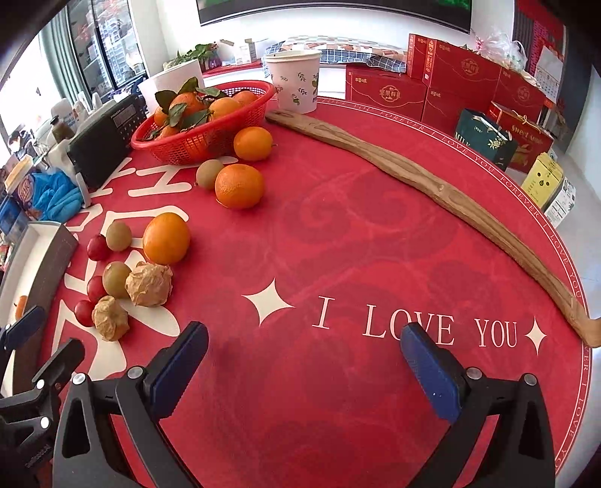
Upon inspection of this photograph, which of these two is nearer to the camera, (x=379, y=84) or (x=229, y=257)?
(x=229, y=257)

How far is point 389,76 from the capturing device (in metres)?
0.880

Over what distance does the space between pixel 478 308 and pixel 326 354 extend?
0.101 m

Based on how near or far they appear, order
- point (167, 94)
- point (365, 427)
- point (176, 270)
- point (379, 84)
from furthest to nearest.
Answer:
point (379, 84)
point (167, 94)
point (176, 270)
point (365, 427)

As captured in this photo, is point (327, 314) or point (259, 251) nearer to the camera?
point (327, 314)

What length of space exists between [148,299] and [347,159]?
0.194 m

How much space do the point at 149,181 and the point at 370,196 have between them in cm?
23.1

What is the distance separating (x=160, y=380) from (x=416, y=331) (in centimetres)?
10.9

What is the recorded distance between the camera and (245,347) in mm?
115

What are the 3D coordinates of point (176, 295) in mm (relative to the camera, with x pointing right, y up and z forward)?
(-82, -25, 133)

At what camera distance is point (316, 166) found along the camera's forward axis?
0.629ft

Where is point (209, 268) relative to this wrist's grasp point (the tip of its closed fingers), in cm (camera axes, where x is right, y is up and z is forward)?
(-6.2, 2.9, 1.4)

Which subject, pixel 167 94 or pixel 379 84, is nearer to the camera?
pixel 167 94

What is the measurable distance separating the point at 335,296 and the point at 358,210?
69mm

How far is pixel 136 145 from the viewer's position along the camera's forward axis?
0.538ft

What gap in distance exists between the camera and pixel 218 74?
1137mm

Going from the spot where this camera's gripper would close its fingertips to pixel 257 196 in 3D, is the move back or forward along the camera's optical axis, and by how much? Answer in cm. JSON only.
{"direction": "forward", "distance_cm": 2.5}

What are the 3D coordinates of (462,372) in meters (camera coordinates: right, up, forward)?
(0.058, -0.042, 0.062)

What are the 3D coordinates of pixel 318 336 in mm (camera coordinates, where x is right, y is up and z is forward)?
(8, -41, 116)

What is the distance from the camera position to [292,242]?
0.149 m

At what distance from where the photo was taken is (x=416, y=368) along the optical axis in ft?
0.286

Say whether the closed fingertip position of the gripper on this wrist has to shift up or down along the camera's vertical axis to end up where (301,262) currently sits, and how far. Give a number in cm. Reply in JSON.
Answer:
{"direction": "up", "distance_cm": 3.3}

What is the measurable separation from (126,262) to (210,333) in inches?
4.18

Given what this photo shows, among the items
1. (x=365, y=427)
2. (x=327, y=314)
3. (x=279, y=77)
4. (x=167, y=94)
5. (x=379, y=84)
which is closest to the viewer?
(x=365, y=427)

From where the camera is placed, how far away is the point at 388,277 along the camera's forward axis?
0.132 m

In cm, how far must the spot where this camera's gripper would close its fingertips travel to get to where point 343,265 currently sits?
4.0

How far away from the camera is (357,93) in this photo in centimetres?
96.3
